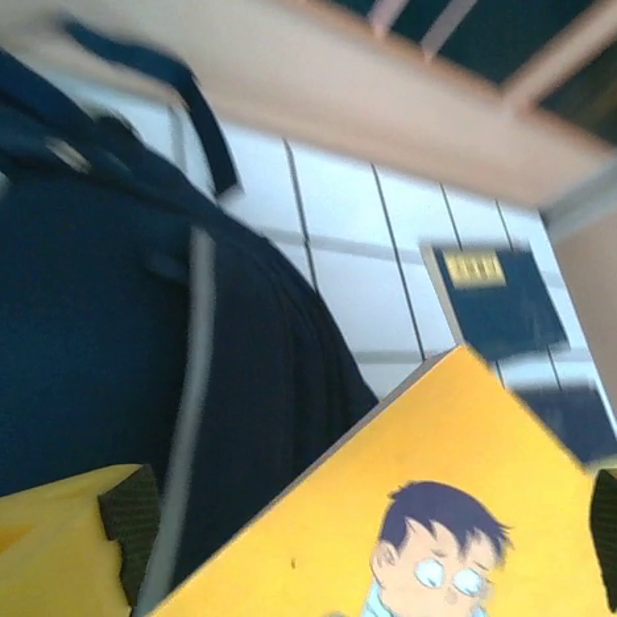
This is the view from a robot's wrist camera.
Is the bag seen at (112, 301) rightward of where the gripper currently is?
No.
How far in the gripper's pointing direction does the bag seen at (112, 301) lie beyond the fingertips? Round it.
Approx. 15 cm.
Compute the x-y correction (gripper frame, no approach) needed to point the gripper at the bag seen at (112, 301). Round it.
12 cm left, 4 cm down.
